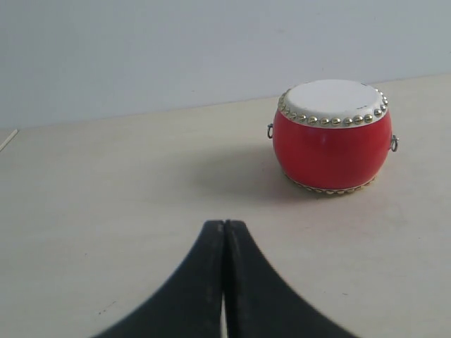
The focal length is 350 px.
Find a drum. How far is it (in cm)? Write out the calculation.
Position in the image: (329, 130)
Endpoints: (275, 152), (390, 120)
Apparent size = √((390 − 275)² + (152 − 120)²) = 119 px
Actual size ≈ 13.3 cm
Distance from the camera = focal length × actual size / apparent size = 350 × 13.3 / 119 = 39.1 cm
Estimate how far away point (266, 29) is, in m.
0.617
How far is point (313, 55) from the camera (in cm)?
65.0
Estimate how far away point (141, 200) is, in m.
0.449
